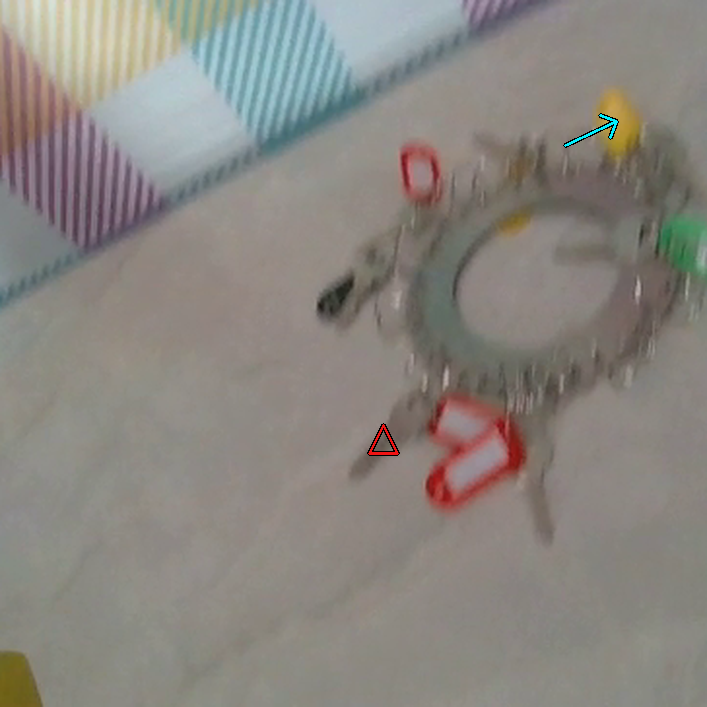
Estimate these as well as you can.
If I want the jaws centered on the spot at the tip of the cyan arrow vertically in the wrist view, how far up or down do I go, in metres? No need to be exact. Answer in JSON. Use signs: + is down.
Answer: {"down_m": -0.03}
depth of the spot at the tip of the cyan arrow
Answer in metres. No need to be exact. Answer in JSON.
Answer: {"estimate_m": 0.38}
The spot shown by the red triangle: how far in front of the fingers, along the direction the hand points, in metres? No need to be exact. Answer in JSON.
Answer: {"estimate_m": 0.26}
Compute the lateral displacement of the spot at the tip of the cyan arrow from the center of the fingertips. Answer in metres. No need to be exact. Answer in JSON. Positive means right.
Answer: {"right_m": 0.10}
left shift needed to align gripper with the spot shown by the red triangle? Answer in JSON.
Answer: {"estimate": true}
